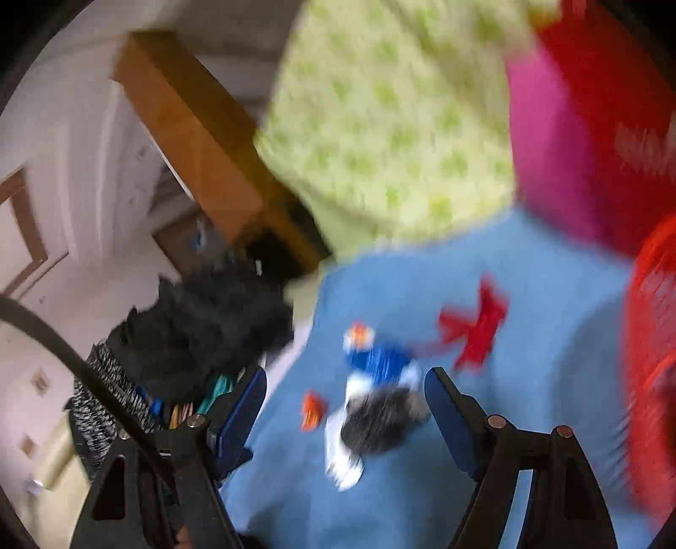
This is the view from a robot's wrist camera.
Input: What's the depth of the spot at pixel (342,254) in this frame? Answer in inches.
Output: around 48.6 inches
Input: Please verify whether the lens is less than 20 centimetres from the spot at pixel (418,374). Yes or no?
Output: no
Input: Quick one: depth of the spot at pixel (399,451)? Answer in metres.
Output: around 0.271 metres
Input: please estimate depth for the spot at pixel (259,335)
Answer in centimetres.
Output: around 77.8 centimetres
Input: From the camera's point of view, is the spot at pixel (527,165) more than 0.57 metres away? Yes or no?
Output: no
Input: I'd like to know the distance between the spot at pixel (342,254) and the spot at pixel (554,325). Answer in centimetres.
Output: around 105.3 centimetres
